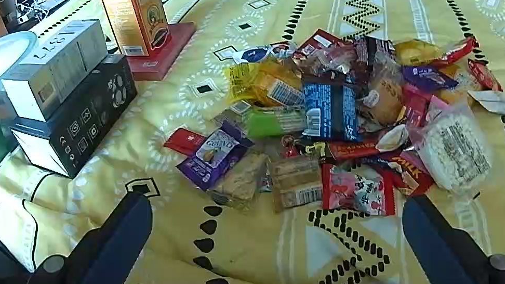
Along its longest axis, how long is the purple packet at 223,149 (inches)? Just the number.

2.9

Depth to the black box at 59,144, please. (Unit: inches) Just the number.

12.0

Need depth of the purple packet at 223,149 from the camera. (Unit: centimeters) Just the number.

32.5

